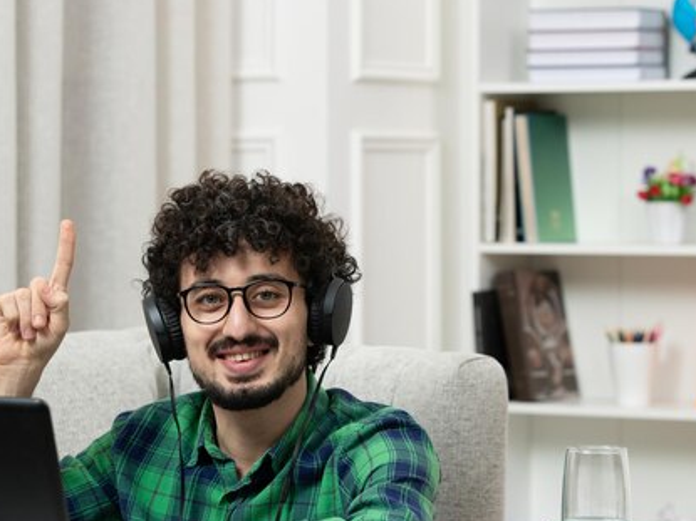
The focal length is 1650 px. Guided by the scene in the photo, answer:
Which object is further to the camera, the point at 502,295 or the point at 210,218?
the point at 502,295

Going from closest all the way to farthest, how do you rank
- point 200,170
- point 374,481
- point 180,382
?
point 374,481, point 180,382, point 200,170

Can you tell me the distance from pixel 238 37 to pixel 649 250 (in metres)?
1.02

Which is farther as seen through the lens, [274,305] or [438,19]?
[438,19]

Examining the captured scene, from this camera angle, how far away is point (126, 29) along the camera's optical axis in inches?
131

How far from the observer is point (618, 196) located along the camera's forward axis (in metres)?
3.94

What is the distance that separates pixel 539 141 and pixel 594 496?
2.42 metres

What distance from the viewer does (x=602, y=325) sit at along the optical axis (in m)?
3.95

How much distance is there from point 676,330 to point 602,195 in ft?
1.20

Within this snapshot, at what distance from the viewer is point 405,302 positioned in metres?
3.77

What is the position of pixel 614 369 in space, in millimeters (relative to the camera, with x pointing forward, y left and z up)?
(3752, -602, -246)

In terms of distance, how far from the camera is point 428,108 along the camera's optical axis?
12.6ft

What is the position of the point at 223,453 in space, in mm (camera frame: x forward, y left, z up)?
(1946, 147, -228)

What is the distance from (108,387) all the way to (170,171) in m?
1.29

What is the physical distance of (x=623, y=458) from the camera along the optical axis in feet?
4.78

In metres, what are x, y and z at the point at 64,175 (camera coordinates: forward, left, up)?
(3.33, 0.57, 0.17)

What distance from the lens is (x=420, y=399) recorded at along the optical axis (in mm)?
2161

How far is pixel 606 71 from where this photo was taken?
3.71 metres

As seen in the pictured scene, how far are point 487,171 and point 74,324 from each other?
1.02 metres

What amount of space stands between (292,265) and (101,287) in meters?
1.45

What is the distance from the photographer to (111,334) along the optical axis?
2.45 m

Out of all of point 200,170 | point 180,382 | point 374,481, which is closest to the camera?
point 374,481

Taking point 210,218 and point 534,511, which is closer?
point 210,218
